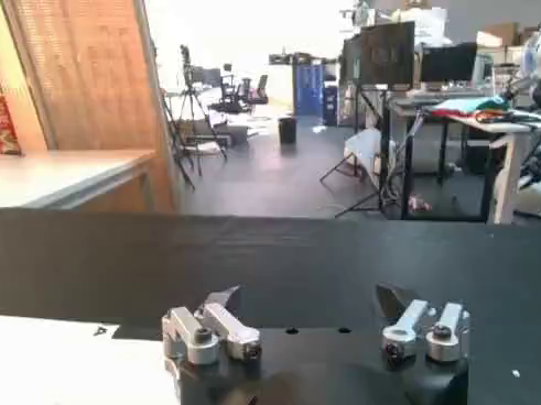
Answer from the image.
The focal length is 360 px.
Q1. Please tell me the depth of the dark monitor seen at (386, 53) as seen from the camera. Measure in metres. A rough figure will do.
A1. Approx. 2.1 m.

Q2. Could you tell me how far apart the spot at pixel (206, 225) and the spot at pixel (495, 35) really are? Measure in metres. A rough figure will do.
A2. Approx. 8.2 m.

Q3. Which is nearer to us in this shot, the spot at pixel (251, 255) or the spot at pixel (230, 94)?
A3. The spot at pixel (251, 255).

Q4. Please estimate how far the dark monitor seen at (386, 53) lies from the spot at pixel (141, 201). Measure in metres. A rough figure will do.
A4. Approx. 1.6 m.

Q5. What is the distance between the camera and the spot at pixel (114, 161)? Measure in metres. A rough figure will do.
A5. Approx. 1.2 m.

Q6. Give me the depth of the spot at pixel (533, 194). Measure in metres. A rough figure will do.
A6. Approx. 2.4 m.

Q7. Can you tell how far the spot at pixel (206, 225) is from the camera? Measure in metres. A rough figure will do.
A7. Approx. 0.6 m.

